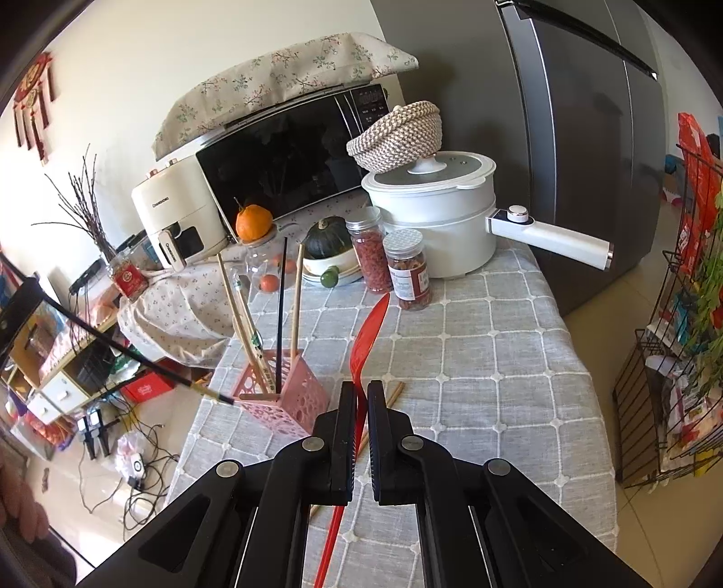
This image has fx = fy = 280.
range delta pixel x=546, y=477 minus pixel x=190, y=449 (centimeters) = -14.4
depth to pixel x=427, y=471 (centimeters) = 6.2
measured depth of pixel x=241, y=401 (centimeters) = 27.5
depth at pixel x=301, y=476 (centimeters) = 6.1
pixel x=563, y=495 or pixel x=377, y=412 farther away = pixel x=563, y=495
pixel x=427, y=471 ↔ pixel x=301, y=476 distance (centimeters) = 3.2
